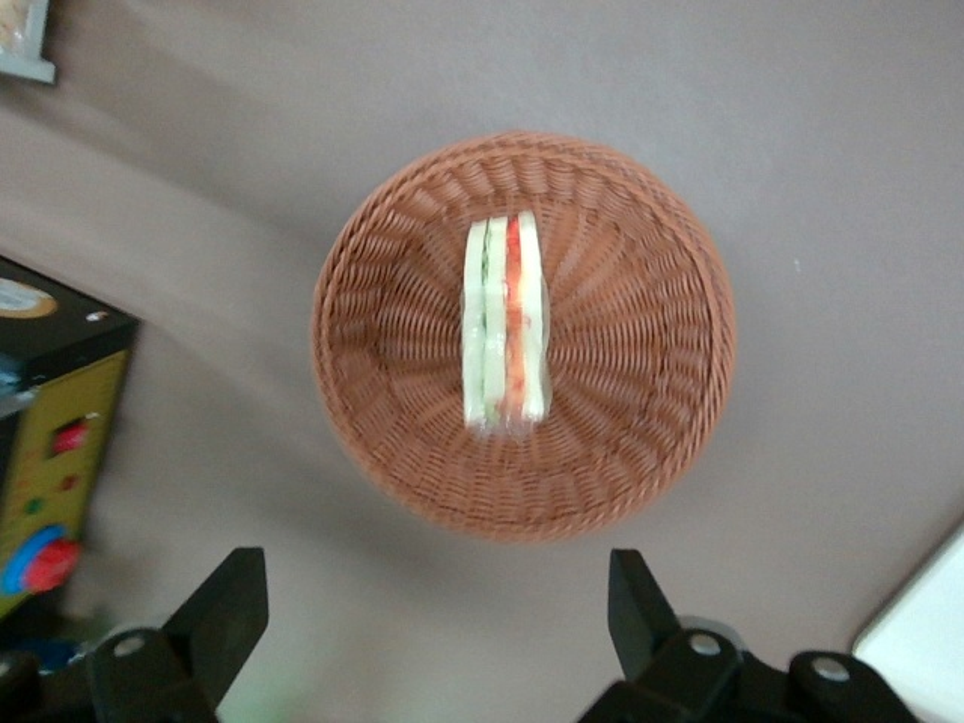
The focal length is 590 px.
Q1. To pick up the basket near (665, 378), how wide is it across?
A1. approximately 28.9cm

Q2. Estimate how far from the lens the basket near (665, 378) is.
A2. approximately 44.2cm

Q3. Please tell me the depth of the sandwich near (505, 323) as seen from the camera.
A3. approximately 35.9cm

